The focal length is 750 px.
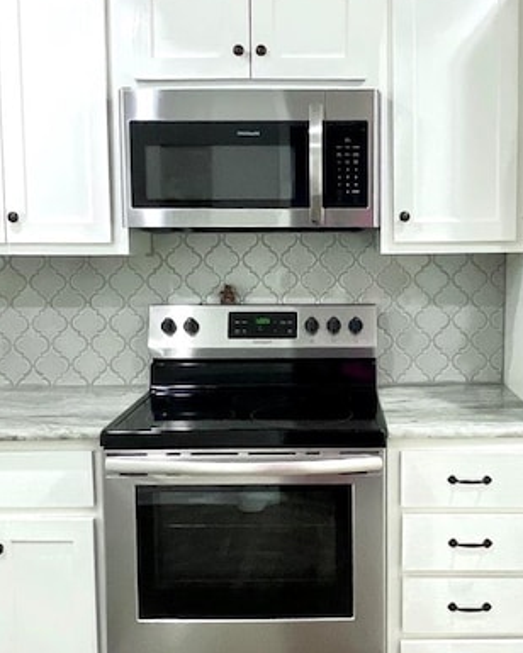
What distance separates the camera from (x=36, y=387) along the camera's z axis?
2.67 meters

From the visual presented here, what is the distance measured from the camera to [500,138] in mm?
2133

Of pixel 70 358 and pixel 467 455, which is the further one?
pixel 70 358

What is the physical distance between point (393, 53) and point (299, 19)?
0.29m

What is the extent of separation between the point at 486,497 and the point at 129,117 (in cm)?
148

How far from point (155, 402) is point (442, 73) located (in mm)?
1335

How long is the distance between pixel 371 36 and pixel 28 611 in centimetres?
192

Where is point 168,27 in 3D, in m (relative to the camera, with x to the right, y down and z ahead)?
(-0.27, -0.88, 2.20)

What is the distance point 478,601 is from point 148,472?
98 cm

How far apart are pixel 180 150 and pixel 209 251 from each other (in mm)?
468

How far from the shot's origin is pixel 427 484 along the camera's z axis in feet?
6.69

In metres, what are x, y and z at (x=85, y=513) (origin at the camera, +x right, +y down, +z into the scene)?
(-0.48, 0.52, 2.16)

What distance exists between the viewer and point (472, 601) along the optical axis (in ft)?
6.76

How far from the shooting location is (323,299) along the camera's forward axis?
2.54 m

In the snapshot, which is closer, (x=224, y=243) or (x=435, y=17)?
(x=435, y=17)

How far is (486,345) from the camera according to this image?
8.28ft

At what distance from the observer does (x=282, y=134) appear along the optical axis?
215 centimetres

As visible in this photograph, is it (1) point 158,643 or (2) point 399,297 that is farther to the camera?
(2) point 399,297

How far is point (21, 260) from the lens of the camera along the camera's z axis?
8.69ft

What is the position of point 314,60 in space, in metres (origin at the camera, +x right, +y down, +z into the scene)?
(0.16, -0.79, 2.17)

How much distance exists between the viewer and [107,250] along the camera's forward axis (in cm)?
233
